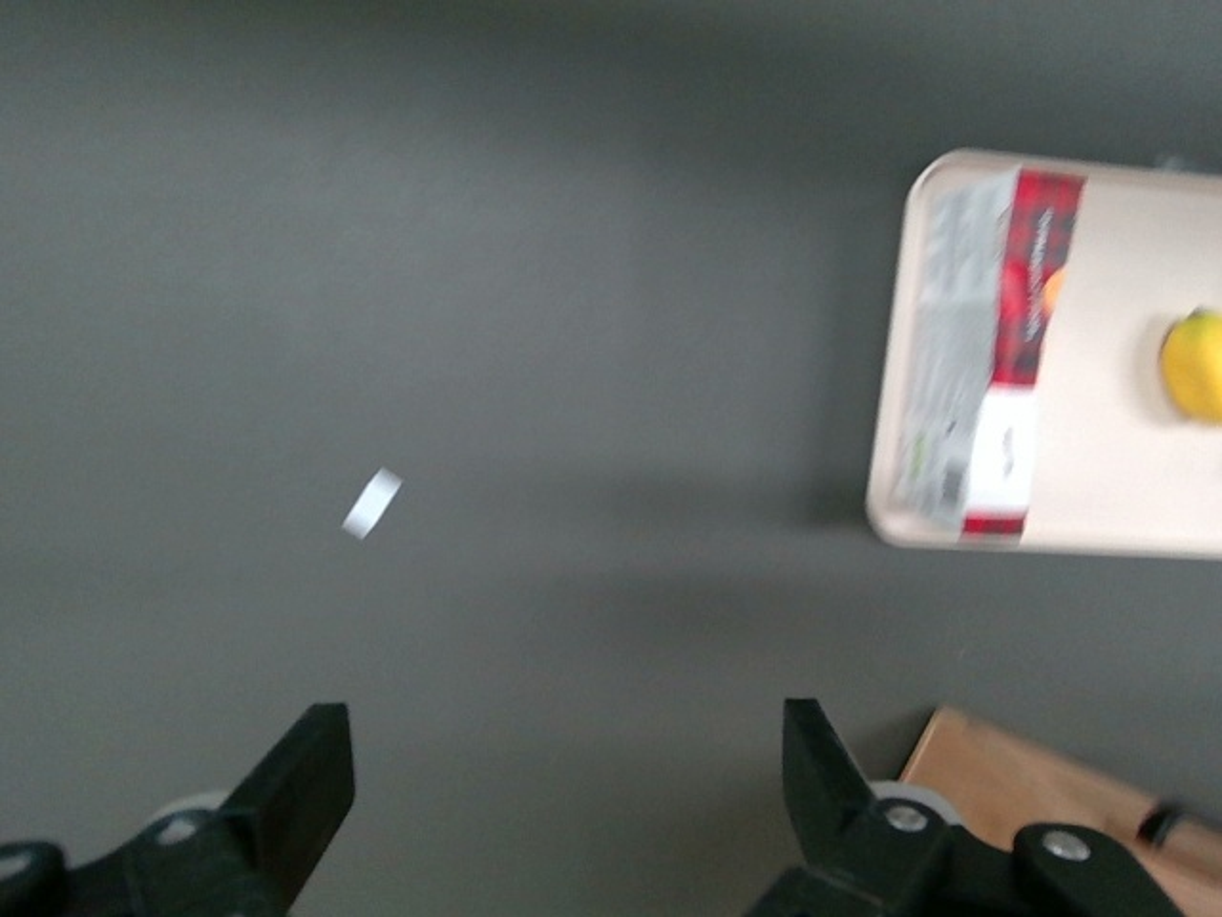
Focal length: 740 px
Input: Toward which side of the image, left or right, must the box near (984, 342) move to be horizontally centred?
Output: left
Input: what move in the camera's directions, left/right, up/down and forward/back, gets the box near (984, 342) to where the tray near (1127, 476) is? (Unit: centimeters) Roughly is fine.
Output: 17 right, 8 down, 13 forward
